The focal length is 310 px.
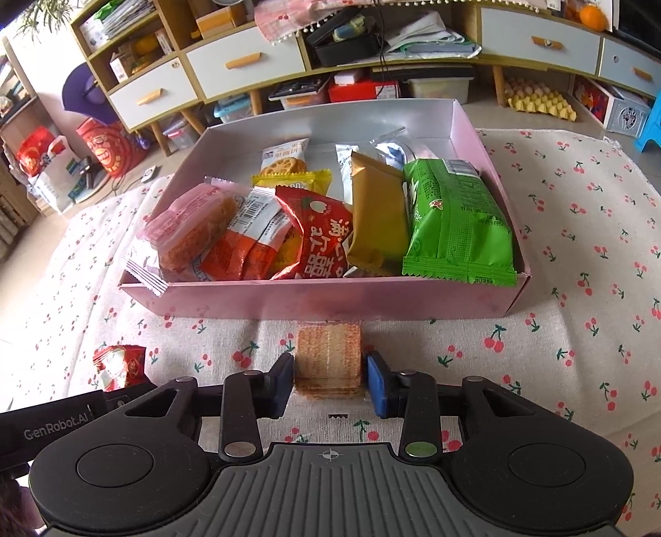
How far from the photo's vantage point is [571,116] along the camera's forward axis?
2.294ft

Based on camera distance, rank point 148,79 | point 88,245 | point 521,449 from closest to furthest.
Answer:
point 521,449, point 88,245, point 148,79

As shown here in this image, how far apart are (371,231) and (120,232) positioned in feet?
0.950

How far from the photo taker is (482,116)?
2.537ft

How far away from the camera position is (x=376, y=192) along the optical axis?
16.8cm

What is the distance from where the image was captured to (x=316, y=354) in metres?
0.144

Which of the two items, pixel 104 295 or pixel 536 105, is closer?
pixel 104 295

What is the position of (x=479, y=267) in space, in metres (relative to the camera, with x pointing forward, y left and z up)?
(0.128, -0.066, 0.008)

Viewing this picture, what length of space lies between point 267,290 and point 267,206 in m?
0.065

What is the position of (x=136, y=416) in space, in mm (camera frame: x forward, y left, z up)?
(64, 52, -35)

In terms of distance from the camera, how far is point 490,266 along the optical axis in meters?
0.126

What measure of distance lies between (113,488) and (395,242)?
0.146m

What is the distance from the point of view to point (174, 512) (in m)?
0.036

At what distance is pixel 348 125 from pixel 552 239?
19.6cm

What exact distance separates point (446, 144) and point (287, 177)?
14.8cm

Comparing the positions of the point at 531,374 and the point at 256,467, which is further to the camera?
the point at 531,374

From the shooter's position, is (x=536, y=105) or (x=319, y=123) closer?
(x=319, y=123)

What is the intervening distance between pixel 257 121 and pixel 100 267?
22.0 cm

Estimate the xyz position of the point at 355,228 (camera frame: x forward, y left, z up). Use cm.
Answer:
(14.7, -1.1, 2.7)

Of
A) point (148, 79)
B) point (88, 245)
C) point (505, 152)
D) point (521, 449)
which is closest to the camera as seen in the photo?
point (521, 449)

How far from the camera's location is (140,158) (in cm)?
108.8

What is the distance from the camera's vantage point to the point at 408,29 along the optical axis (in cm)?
64.3

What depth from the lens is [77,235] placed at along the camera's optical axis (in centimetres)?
31.4
